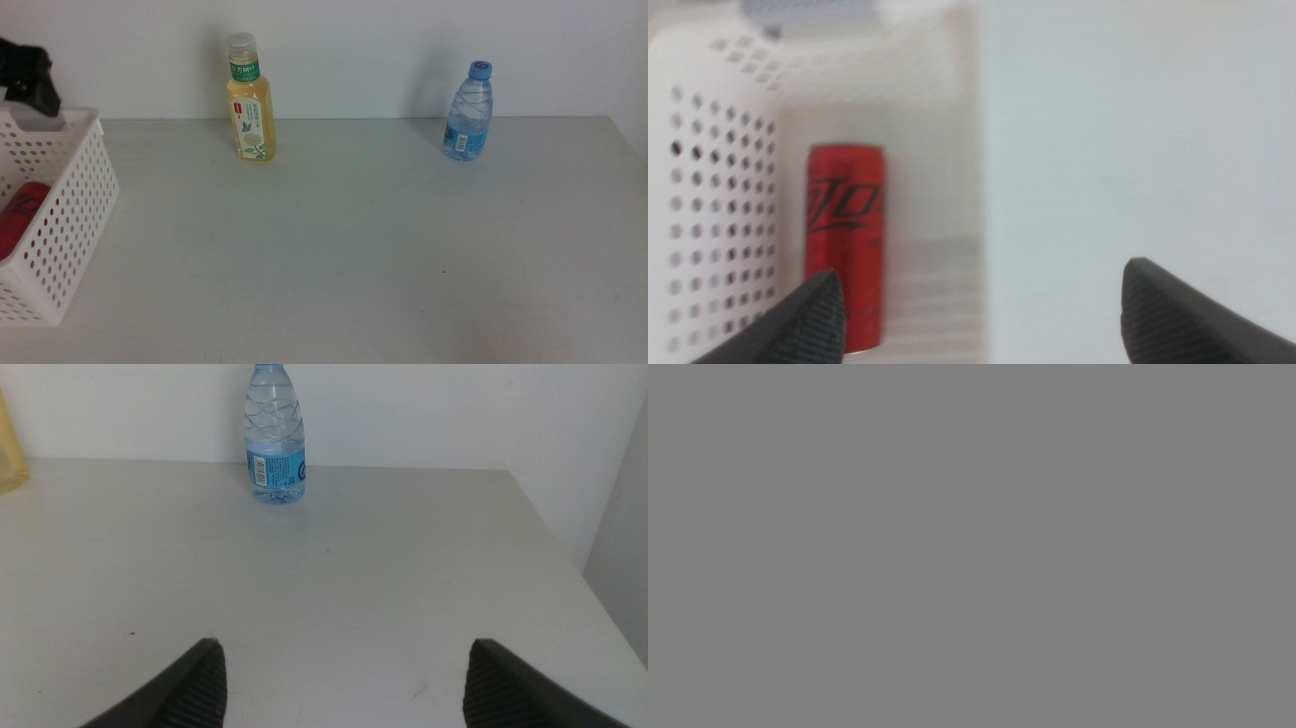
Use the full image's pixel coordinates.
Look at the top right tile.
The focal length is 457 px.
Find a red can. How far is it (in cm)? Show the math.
Pixel: (845, 243)
Edges: (806, 248), (884, 249)
Apparent size = √((884 - 806)² + (249 - 248)²) = 78 px
Actual size ≈ 5.3 cm
Distance from the camera = focal length · actual size / apparent size = 457 · 5.3 / 78 = 31.1 cm
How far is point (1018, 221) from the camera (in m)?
0.362
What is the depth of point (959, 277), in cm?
35.9
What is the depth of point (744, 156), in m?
0.314
